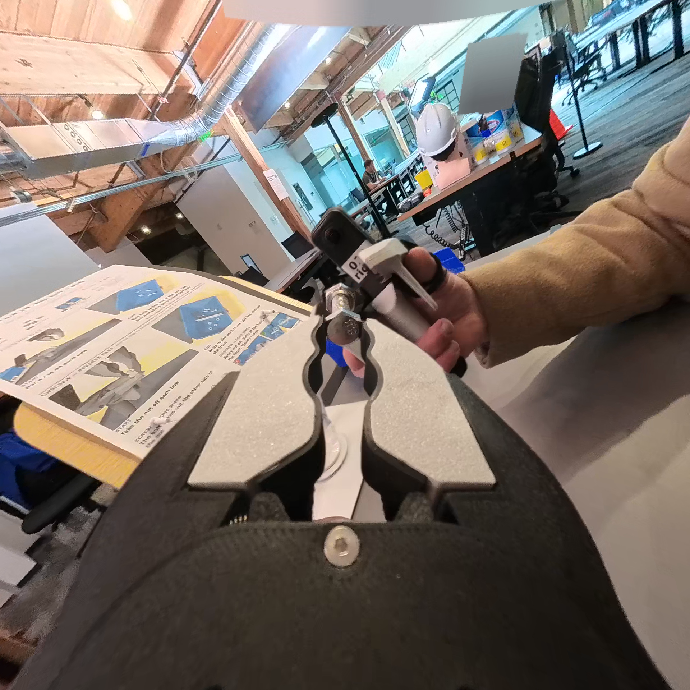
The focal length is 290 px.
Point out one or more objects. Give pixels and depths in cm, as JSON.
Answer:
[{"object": "bolt", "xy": [343, 325], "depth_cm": 13.6}, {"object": "sleeve", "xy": [582, 284], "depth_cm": 29.6}, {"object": "printed sheet", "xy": [112, 343], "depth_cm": 37.2}, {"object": "worktop", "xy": [597, 429], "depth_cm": 28.2}]

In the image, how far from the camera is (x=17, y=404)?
117.3cm

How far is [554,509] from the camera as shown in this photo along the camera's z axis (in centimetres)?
5.8

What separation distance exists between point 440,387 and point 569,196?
328.6cm

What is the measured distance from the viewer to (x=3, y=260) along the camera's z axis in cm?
331.1

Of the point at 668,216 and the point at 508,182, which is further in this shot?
the point at 508,182

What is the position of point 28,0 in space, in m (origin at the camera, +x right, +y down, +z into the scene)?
(-2.433, -2.649, 2.224)

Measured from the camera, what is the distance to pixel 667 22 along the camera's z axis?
3962 mm

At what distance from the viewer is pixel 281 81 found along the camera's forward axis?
374.2 centimetres

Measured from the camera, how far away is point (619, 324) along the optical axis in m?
0.356

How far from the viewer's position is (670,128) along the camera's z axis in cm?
237.1

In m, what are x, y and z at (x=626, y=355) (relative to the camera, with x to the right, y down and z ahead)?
(0.313, 0.011, 0.322)

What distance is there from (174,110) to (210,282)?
5.177 m

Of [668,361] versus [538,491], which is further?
[668,361]

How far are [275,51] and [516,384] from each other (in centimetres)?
498.2

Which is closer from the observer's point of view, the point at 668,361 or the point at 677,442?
the point at 677,442

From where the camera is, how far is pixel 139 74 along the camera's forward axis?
3131 mm
